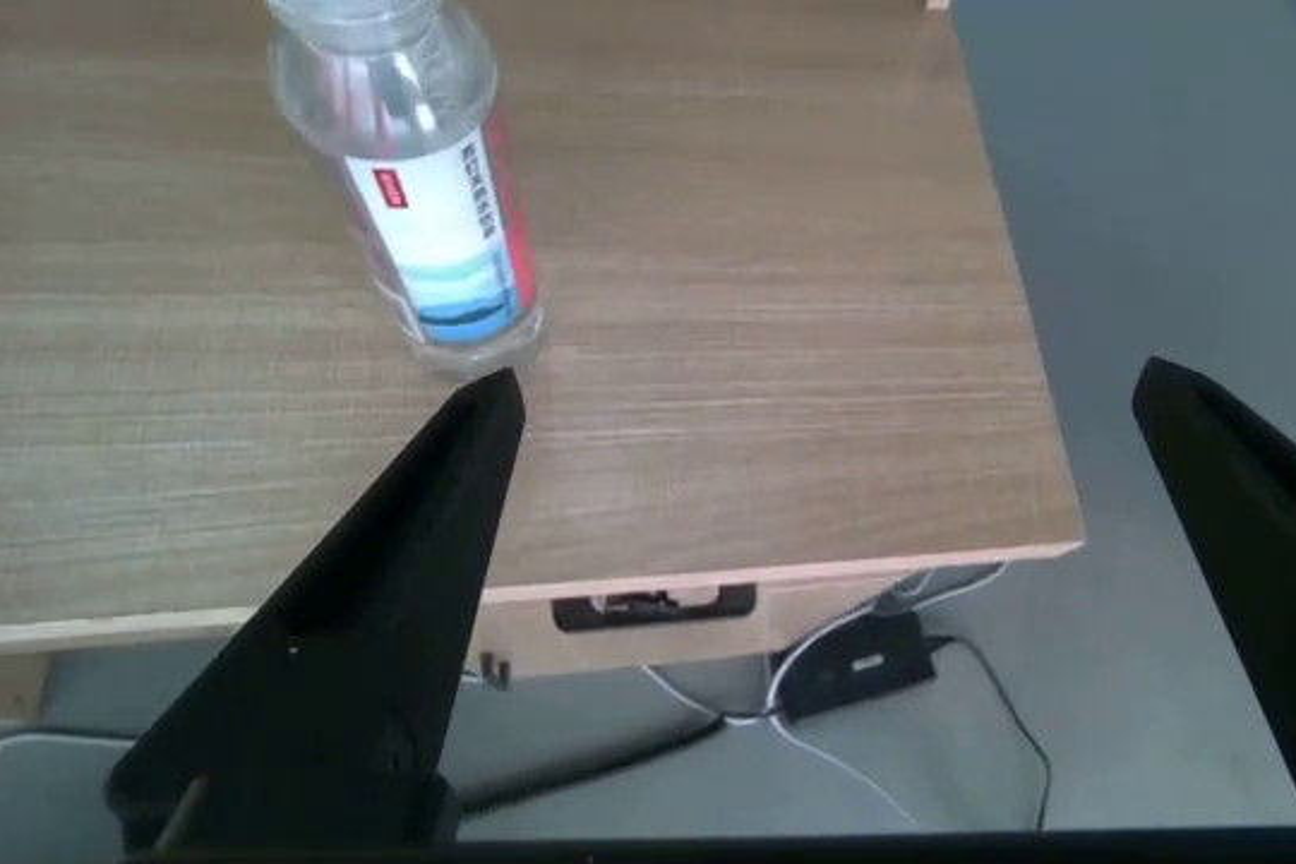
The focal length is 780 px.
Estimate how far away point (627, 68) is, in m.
0.387
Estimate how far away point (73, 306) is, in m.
0.304
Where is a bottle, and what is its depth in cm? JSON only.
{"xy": [385, 73], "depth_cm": 18.2}
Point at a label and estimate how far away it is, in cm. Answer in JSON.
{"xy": [433, 195], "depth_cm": 21.4}
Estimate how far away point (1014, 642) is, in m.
1.110
